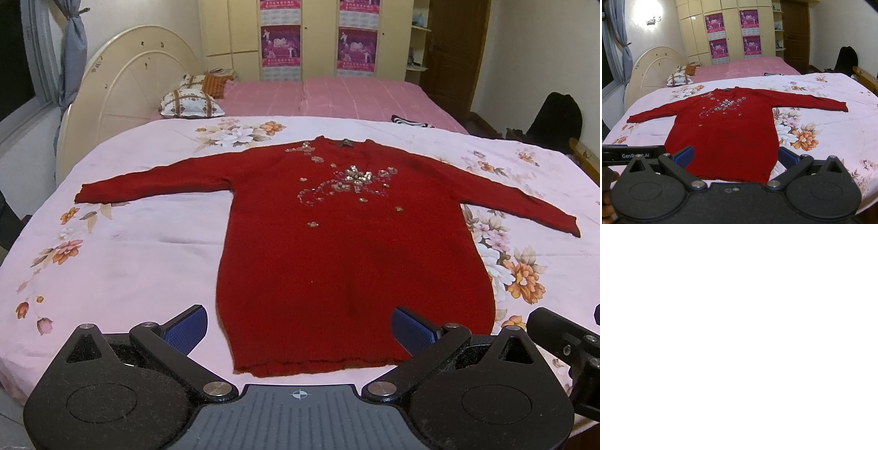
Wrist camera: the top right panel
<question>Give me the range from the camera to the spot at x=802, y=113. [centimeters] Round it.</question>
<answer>around 49 centimeters</answer>
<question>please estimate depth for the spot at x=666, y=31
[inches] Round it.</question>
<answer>around 65 inches</answer>
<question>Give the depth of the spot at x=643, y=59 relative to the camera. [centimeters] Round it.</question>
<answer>around 120 centimeters</answer>
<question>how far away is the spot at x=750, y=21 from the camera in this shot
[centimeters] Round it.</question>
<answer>around 216 centimeters</answer>
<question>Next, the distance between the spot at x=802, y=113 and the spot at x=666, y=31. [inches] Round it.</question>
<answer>around 99 inches</answer>
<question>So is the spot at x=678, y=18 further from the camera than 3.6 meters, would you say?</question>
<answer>no</answer>
